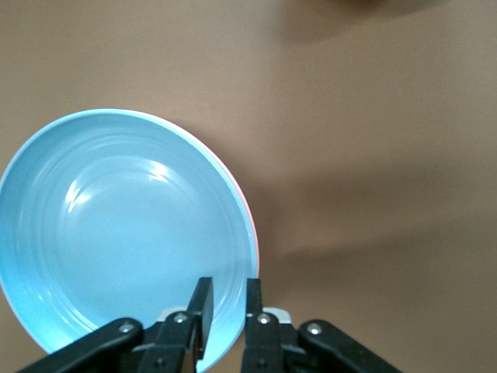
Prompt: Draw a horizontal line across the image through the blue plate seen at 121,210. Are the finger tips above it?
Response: No

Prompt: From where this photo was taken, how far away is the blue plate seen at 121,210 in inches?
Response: 9.3 inches

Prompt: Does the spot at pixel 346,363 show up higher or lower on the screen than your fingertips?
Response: Lower

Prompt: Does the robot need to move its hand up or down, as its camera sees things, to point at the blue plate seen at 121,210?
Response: Up

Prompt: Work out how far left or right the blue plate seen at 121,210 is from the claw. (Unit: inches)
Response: Left: 3.5 inches

